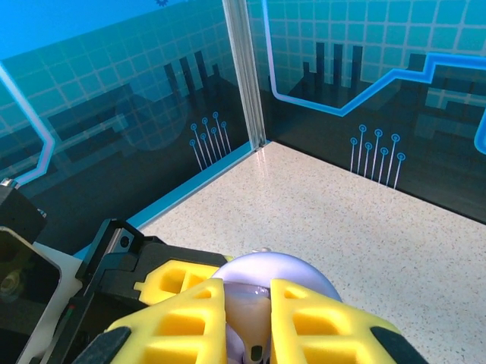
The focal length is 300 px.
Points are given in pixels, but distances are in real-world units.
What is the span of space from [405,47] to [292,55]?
0.848 ft

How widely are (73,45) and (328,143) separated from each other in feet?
1.930

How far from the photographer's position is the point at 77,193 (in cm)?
65.4

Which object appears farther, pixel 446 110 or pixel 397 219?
pixel 397 219

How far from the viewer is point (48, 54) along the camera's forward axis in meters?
0.526

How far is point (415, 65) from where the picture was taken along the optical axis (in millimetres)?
506

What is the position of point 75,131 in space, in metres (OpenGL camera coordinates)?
(-0.344, 0.110, -0.604)

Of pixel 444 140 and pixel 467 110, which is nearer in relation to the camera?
pixel 467 110

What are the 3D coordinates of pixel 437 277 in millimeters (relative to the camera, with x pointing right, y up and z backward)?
(325, -155, -494)

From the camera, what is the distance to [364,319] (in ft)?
0.215

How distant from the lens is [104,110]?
2.052 ft

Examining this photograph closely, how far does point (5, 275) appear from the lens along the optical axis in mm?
93

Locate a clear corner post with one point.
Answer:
[243,75]

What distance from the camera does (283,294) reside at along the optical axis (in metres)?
0.080

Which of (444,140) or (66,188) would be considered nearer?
(444,140)

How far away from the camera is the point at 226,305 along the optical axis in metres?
0.082

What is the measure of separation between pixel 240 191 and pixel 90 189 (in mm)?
348

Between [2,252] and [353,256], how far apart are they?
55.2 cm
